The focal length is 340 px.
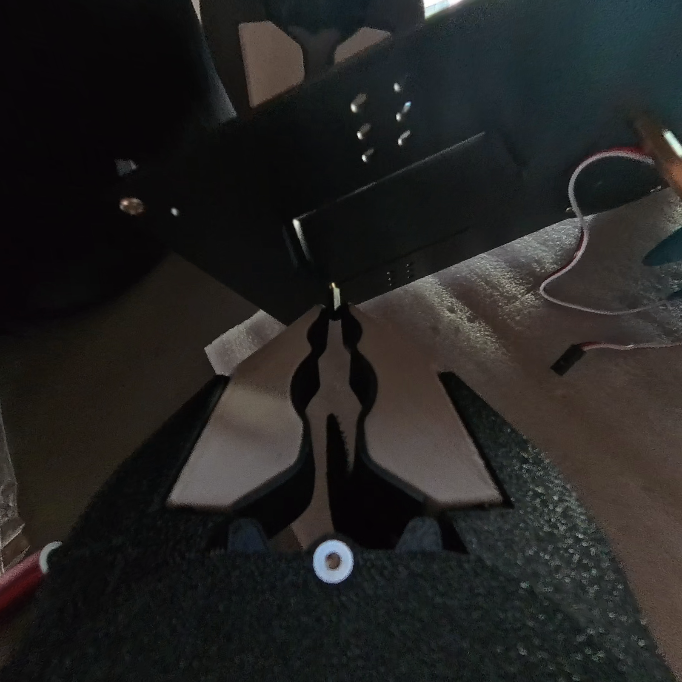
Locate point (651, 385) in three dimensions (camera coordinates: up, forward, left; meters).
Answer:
(-0.019, 0.147, -0.131)

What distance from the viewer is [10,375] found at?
0.233 m

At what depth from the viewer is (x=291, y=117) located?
80 mm

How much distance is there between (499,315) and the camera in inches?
6.86

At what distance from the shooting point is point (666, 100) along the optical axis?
0.109 m

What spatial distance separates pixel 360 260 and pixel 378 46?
7.6 centimetres

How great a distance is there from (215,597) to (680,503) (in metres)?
0.167

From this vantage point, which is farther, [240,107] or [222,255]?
[240,107]

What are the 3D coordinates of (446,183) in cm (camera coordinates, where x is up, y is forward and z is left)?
(5.4, 11.8, -3.6)

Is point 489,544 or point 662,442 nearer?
point 489,544

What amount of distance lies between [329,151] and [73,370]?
0.750 feet

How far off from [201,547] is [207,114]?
0.912ft

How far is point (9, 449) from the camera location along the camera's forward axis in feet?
0.682

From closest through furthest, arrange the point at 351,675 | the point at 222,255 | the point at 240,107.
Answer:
1. the point at 351,675
2. the point at 222,255
3. the point at 240,107

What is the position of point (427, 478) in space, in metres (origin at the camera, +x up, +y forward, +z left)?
(-0.027, 0.068, -0.017)

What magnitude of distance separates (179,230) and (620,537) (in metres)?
0.185

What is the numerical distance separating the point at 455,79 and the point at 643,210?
162 millimetres

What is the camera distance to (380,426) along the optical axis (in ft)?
0.260

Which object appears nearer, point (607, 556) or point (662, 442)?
point (607, 556)

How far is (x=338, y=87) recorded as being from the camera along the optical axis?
0.077 meters

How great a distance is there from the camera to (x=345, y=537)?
0.486 ft

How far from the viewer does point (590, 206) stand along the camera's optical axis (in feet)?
0.541

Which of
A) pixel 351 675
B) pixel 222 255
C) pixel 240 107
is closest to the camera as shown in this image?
pixel 351 675
